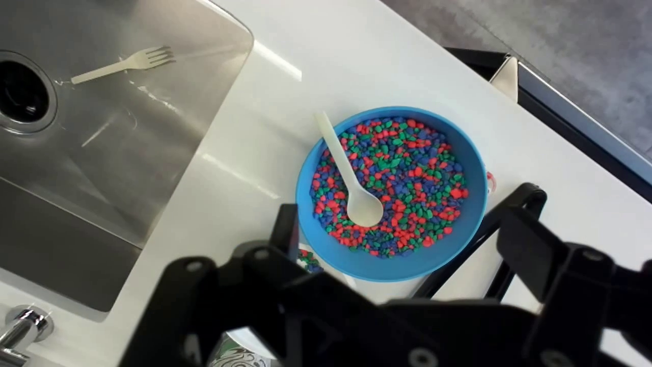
### Please tell me the depth of the spoon located at [364, 206] as seen from the camera. Measure in inches. Roughly is fine.
15 in.

### Are the camera and the blue bowl located at [387, 267] separated by more than 10 in? True or false?
True.

### Figure out whether point [526, 57] or point [592, 217] is nearer the camera.
Point [592, 217].

### Which of point [62, 153] and point [606, 93] is the camera farther from?
Point [606, 93].

### Which sits in front relative to the camera, point [398, 88] or point [420, 286]?
Point [398, 88].

